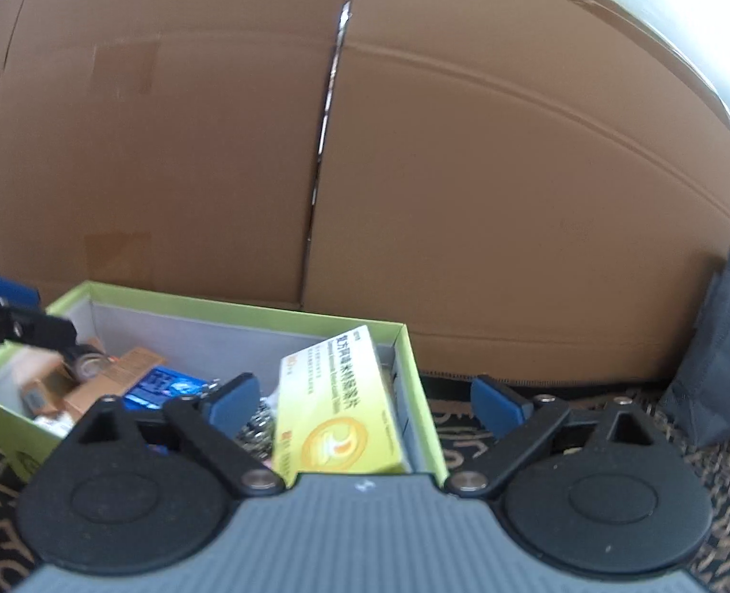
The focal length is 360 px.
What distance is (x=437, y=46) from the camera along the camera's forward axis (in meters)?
0.208

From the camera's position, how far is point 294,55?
0.664 ft

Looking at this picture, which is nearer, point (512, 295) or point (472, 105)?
point (472, 105)

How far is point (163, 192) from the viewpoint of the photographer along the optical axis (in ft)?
0.727

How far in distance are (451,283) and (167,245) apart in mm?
221

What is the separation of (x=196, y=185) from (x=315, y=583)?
250mm

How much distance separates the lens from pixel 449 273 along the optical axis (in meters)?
0.272

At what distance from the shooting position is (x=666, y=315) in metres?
0.331

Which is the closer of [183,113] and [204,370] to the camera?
[183,113]

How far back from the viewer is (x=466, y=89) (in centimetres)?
22.1

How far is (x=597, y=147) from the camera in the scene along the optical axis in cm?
24.7

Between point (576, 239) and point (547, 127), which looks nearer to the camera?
point (547, 127)

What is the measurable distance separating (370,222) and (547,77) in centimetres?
19.4

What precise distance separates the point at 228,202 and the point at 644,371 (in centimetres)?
51.9

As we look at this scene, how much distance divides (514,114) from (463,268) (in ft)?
0.429

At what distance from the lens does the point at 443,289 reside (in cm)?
27.7

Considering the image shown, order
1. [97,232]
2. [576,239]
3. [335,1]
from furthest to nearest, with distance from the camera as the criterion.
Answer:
[576,239] > [97,232] > [335,1]

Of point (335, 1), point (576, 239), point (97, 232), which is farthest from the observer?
point (576, 239)

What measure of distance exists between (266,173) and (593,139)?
0.903ft

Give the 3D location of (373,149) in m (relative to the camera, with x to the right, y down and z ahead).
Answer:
(0.006, -0.101, 0.231)

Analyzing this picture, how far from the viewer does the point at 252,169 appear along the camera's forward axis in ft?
0.752

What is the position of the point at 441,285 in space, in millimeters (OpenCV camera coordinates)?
(60, -9, 275)

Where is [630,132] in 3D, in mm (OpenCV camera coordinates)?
(255, -158, 243)
